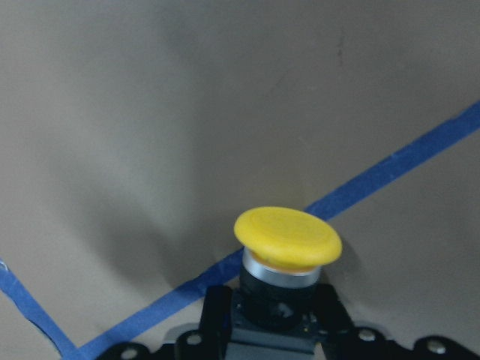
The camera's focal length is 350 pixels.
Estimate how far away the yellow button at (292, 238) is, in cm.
13.2
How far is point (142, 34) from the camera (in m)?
0.132
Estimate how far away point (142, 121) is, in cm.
13.9
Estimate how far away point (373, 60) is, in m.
0.133
